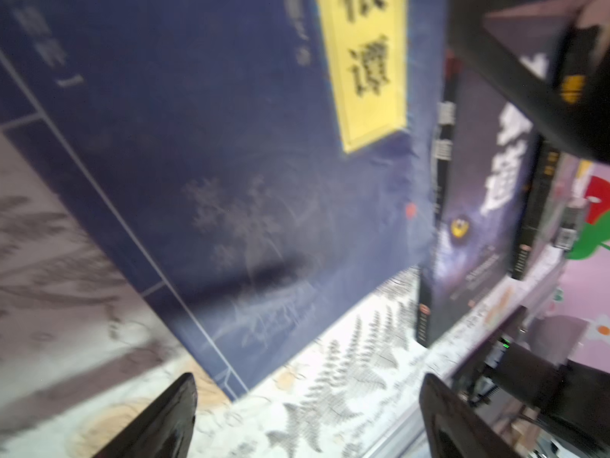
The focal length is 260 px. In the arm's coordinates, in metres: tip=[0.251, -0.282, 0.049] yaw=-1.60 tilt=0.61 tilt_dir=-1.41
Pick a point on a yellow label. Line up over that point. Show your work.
Yellow label: at (364, 26)
Going straight down, the gripper lands at: (273, 333)
Error right in the picture ≈ 0.033 m
Error up in the picture ≈ 0.113 m
Picture right, in the arm's axes = (cos(yaw), sin(yaw)) = (cos(-1.60), sin(-1.60)) = (-0.029, -1.000)
Picture up, in the arm's axes = (-sin(yaw), cos(yaw)) = (1.000, -0.029)
Move = error right * picture right + error up * picture up = 0.033 * (-0.029, -1.000) + 0.113 * (1.000, -0.029) = (0.112, -0.036) m
New position = tip + move = (0.251, -0.282) + (0.112, -0.036) = (0.363, -0.318) m
Length of the move = sqrt(0.112^2 + (-0.036)^2) = 0.118 m
Already lined up (within 0.02 m)? 0.118 >= 0.02, so no
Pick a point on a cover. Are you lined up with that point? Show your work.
Cover: at (191, 120)
Going straight down, the gripper lands at: (273, 333)
Error right in the picture ≈ -0.023 m
Error up in the picture ≈ 0.084 m
Picture right, in the arm's axes = (cos(yaw), sin(yaw)) = (cos(-1.60), sin(-1.60)) = (-0.029, -1.000)
Picture up, in the arm's axes = (-sin(yaw), cos(yaw)) = (1.000, -0.029)
Move = error right * picture right + error up * picture up = -0.023 * (-0.029, -1.000) + 0.084 * (1.000, -0.029) = (0.085, 0.021) m
New position = tip + move = (0.251, -0.282) + (0.085, 0.021) = (0.336, -0.261) m
Length of the move = sqrt(0.085^2 + 0.021^2) = 0.088 m
Lined up (within 0.02 m)? 0.088 >= 0.02, so no
